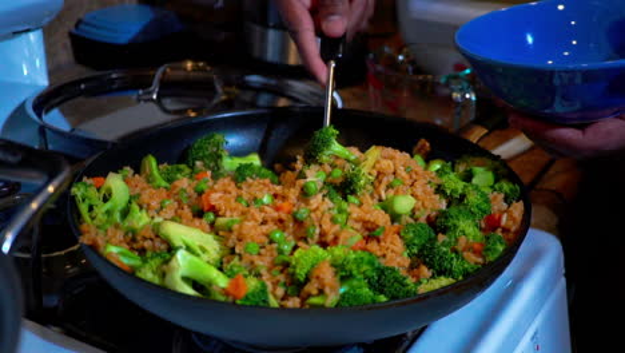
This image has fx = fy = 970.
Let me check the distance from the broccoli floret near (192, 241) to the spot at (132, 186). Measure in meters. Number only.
0.087
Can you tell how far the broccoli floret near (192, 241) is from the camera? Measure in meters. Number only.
0.624
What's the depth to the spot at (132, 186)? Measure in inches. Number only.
27.0
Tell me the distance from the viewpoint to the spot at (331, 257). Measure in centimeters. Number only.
61.5
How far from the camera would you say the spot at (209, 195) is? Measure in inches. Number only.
26.4
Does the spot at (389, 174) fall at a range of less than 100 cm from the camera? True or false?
true
